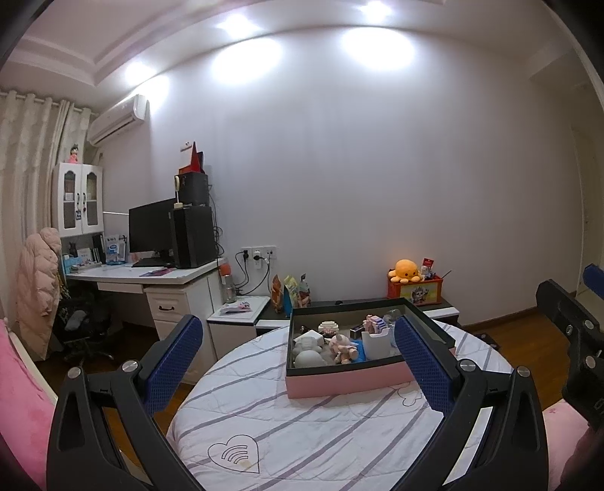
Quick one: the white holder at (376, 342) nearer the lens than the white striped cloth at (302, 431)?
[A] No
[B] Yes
[A]
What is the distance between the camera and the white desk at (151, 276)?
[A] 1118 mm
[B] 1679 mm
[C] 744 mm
[A]
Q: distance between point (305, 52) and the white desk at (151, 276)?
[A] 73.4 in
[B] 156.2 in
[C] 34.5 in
[A]
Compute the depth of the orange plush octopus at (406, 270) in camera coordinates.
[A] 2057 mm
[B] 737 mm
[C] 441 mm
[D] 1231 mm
[D]
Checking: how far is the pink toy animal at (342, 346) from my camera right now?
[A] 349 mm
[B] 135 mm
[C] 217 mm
[A]
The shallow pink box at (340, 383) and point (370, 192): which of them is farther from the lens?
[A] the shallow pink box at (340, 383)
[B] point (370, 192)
[B]
